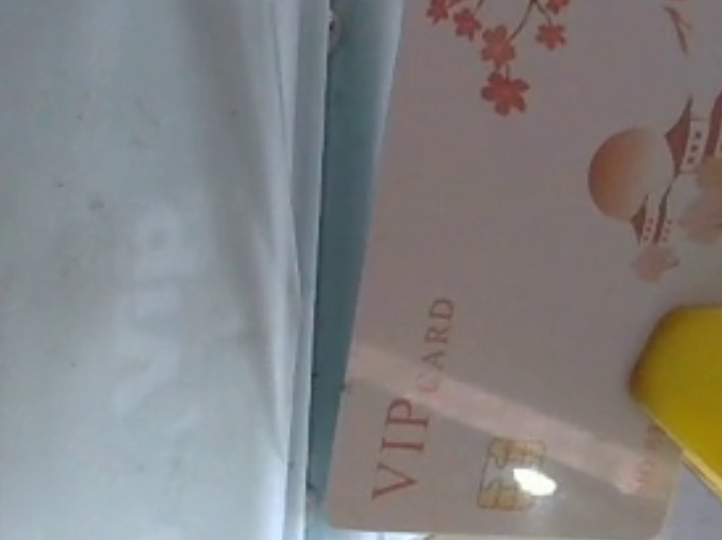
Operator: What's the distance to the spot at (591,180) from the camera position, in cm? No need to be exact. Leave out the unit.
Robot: 15
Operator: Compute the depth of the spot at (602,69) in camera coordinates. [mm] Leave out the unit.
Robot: 143
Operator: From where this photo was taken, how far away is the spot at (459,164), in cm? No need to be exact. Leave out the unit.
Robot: 14
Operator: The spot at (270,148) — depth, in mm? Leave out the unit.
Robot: 135
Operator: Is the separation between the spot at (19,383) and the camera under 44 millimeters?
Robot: nope
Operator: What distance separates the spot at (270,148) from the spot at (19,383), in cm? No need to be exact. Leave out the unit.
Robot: 5
